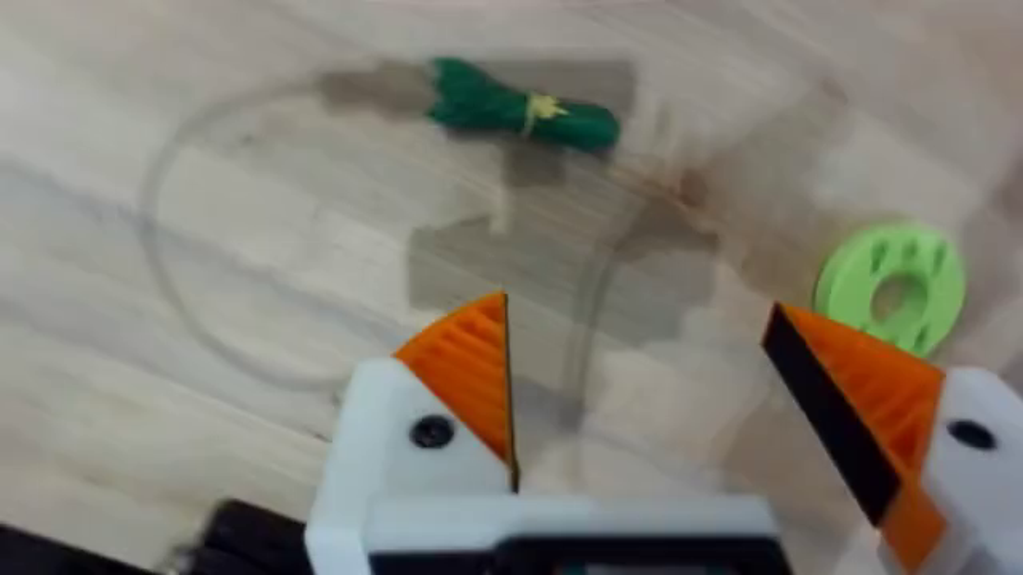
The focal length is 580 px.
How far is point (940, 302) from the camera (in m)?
0.36
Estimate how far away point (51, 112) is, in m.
0.31
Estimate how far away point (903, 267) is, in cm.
35.0
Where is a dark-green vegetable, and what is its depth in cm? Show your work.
Position in the image: (520, 112)
Edge pixels: (433, 87), (612, 146)
Size in the image = sqrt((612 - 433)^2 + (146 - 87)^2) = 188 px
Real size: about 9.9 cm
Distance from the camera = focal length * real size / size in the image = 580 * 9.9 / 188 = 30.5 cm
